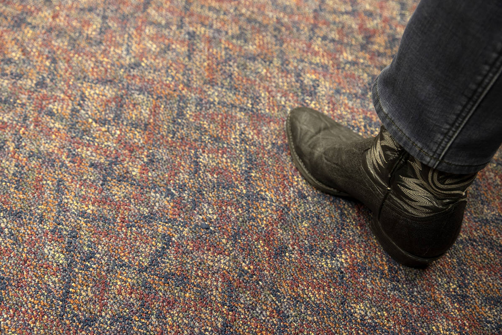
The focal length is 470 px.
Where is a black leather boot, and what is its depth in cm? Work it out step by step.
Position in the image: (381, 184)
Edge pixels: (288, 119), (456, 237)
Size in the image = √((456 - 288)² + (237 - 119)²) = 205 px
Real size ≈ 27.6 cm
Depth = focal length · real size / size in the image = 470 · 27.6 / 205 = 63.3 cm
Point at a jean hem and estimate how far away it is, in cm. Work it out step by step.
Position in the image: (416, 146)
Edge pixels: (372, 99), (467, 173)
Size in the image = √((467 - 372)² + (173 - 99)²) = 120 px
Real size ≈ 13.9 cm
Depth = focal length · real size / size in the image = 470 · 13.9 / 120 = 54.4 cm
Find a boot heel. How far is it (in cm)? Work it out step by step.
Position in the image: (397, 249)
Edge pixels: (370, 227), (424, 267)
Size in the image = √((424 - 370)² + (267 - 227)²) = 67 px
Real size ≈ 9.4 cm
Depth = focal length · real size / size in the image = 470 · 9.4 / 67 = 65.9 cm
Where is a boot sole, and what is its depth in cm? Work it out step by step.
Position in the image: (374, 223)
Edge pixels: (285, 125), (425, 266)
Size in the image = √((425 - 285)² + (266 - 125)²) = 199 px
Real size ≈ 28.2 cm
Depth = focal length · real size / size in the image = 470 · 28.2 / 199 = 66.6 cm
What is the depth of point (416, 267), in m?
0.66
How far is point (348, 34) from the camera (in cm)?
101.1
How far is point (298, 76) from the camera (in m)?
0.90
